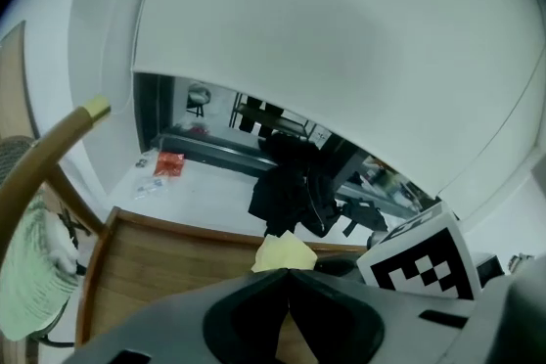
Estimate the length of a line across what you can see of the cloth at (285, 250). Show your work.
Physical size ≈ 7.4 cm
Endpoints: (256, 252), (312, 249)
Size in pixels = sqrt((312 - 256)^2 + (252 - 249)^2) = 56 px
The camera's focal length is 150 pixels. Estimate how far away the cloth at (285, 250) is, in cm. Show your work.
Depth = focal length * physical size / size in pixels = 150 * 7.4 / 56 = 19.8 cm
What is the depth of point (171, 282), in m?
0.131
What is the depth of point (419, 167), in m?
0.598
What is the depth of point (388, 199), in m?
1.227
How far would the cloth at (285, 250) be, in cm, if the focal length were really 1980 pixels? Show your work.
Depth = focal length * physical size / size in pixels = 1980 * 7.4 / 56 = 261.6 cm
